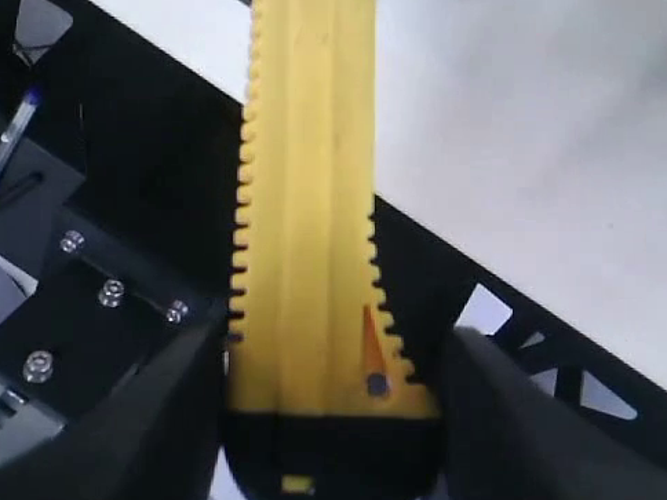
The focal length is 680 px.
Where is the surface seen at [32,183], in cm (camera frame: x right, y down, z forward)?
(-18.4, -4.1, 41.2)

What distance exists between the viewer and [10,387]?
0.771 feet

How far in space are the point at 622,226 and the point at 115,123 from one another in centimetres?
29.2

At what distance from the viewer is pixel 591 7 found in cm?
18.0

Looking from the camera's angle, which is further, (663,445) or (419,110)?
(663,445)

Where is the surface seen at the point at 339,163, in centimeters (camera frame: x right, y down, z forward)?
(0.1, -1.3, 10.5)

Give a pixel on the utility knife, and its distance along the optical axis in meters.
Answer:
(310,176), 0.105 meters

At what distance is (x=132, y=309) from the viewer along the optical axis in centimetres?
26.8

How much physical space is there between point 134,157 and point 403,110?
0.221 m

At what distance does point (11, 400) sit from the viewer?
237mm

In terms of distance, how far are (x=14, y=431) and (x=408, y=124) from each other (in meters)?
0.172

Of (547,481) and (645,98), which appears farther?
(645,98)

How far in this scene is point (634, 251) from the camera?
216 millimetres

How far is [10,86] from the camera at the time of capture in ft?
1.268

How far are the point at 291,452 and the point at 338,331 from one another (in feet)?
0.064

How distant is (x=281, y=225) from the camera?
0.346ft

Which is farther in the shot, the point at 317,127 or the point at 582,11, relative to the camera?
the point at 582,11

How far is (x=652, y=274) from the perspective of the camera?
0.218m
